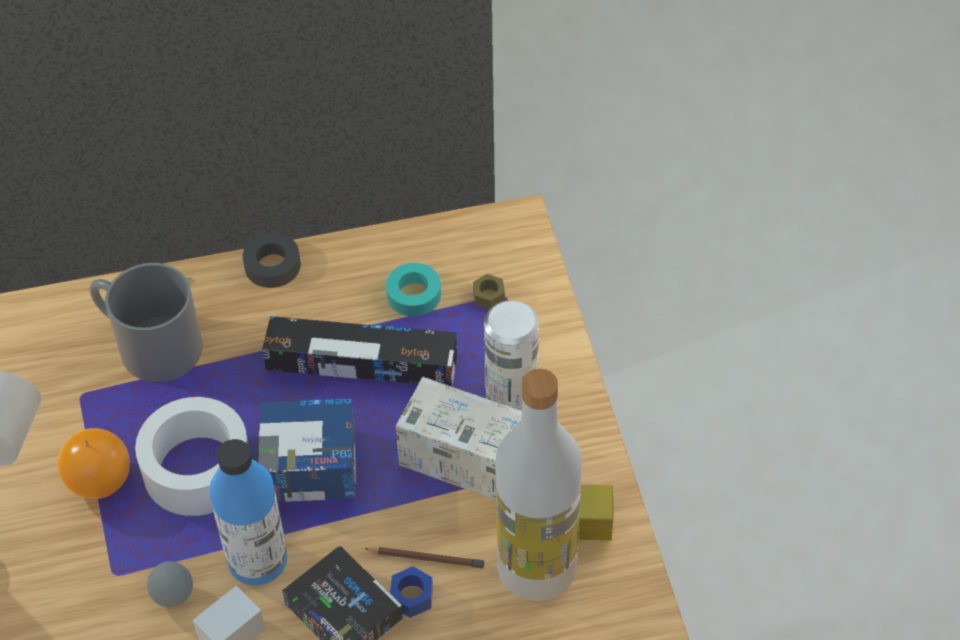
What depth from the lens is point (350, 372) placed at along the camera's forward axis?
1.869 m

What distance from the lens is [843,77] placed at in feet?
10.860

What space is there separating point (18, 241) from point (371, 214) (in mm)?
458

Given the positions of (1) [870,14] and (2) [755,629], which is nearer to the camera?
(2) [755,629]

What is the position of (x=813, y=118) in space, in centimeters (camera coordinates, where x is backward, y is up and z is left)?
(-325.0, 36.0, -59.5)

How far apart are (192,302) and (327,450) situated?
0.221 m

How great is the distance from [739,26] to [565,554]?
76.06 inches

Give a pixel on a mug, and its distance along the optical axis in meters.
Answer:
[151, 307], 1.911 meters

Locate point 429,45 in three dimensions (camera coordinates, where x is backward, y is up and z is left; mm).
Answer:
(-2206, 333, 61)

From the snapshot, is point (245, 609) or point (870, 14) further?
point (870, 14)

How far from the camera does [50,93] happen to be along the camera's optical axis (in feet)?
6.982

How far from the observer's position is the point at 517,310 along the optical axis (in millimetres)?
1758

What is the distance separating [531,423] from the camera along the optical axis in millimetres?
1524

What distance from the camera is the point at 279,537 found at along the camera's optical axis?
5.578 ft

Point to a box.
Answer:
(342, 600)

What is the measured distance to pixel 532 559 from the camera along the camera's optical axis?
65.21 inches

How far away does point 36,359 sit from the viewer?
1.899 m

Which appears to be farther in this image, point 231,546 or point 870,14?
point 870,14

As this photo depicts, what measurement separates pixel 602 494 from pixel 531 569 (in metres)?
0.117
